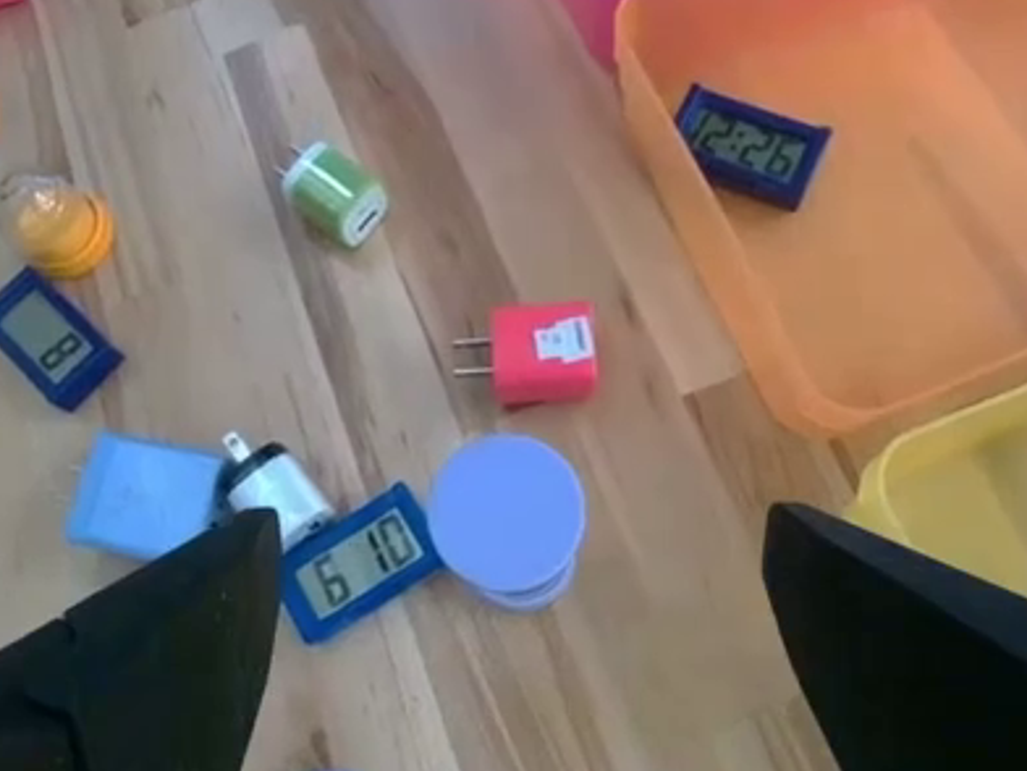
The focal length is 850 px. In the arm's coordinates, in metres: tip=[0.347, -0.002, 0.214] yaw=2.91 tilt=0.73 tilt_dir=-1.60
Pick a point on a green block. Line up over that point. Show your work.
Green block: at (334, 195)
Spot straight below the gripper: (593, 646)
Offset right in the picture ≈ -0.097 m
Offset up in the picture ≈ 0.181 m
Picture right, in the arm's axes = (cos(yaw), sin(yaw)) = (cos(2.91), sin(2.91)) = (-0.973, 0.230)
Picture up, in the arm's axes = (-sin(yaw), cos(yaw)) = (-0.230, -0.973)
Move = offset right * picture right + offset up * picture up = -0.097 * (-0.973, 0.230) + 0.181 * (-0.230, -0.973) = (0.053, -0.198) m
New position = tip + move = (0.347, -0.002) + (0.053, -0.198) = (0.400, -0.200) m
Length of the move = sqrt(0.053^2 + (-0.198)^2) = 0.205 m
Lined up before moving (within 0.02 m)? 0.205 >= 0.02, so no
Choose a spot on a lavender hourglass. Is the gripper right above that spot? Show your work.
Lavender hourglass: at (506, 510)
Spot straight below the gripper: (593, 646)
Offset right in the picture ≈ -0.019 m
Offset up in the picture ≈ 0.030 m
Picture right, in the arm's axes = (cos(yaw), sin(yaw)) = (cos(2.91), sin(2.91)) = (-0.973, 0.230)
Picture up, in the arm's axes = (-sin(yaw), cos(yaw)) = (-0.230, -0.973)
Move = offset right * picture right + offset up * picture up = -0.019 * (-0.973, 0.230) + 0.030 * (-0.230, -0.973) = (0.012, -0.034) m
New position = tip + move = (0.347, -0.002) + (0.012, -0.034) = (0.359, -0.036) m
Length of the move = sqrt(0.012^2 + (-0.034)^2) = 0.036 m
Lined up (within 0.02 m)? 0.036 >= 0.02, so no
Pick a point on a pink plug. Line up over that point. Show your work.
Pink plug: at (541, 355)
Spot straight below the gripper: (593, 646)
Offset right in the picture ≈ -0.013 m
Offset up in the picture ≈ 0.103 m
Picture right, in the arm's axes = (cos(yaw), sin(yaw)) = (cos(2.91), sin(2.91)) = (-0.973, 0.230)
Picture up, in the arm's axes = (-sin(yaw), cos(yaw)) = (-0.230, -0.973)
Move = offset right * picture right + offset up * picture up = -0.013 * (-0.973, 0.230) + 0.103 * (-0.230, -0.973) = (-0.011, -0.103) m
New position = tip + move = (0.347, -0.002) + (-0.011, -0.103) = (0.336, -0.105) m
Length of the move = sqrt((-0.011)^2 + (-0.103)^2) = 0.104 m
Lined up before moving (within 0.02 m)? 0.104 >= 0.02, so no
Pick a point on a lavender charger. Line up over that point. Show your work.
Lavender charger: at (150, 496)
Spot straight below the gripper: (593, 646)
Offset right in the picture ≈ -0.165 m
Offset up in the picture ≈ 0.055 m
Picture right, in the arm's axes = (cos(yaw), sin(yaw)) = (cos(2.91), sin(2.91)) = (-0.973, 0.230)
Picture up, in the arm's axes = (-sin(yaw), cos(yaw)) = (-0.230, -0.973)
Move = offset right * picture right + offset up * picture up = -0.165 * (-0.973, 0.230) + 0.055 * (-0.230, -0.973) = (0.148, -0.091) m
New position = tip + move = (0.347, -0.002) + (0.148, -0.091) = (0.495, -0.093) m
Length of the move = sqrt(0.148^2 + (-0.091)^2) = 0.174 m
Lined up before moving (within 0.02 m)? 0.174 >= 0.02, so no
